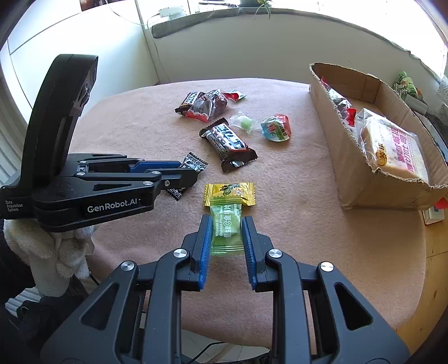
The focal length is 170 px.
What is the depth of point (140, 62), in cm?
62.0
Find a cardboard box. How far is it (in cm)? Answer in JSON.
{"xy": [361, 186], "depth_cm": 10.5}
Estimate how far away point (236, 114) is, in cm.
24.9
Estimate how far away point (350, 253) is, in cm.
11.2
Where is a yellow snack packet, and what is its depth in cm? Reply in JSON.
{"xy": [213, 190], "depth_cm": 16.6}
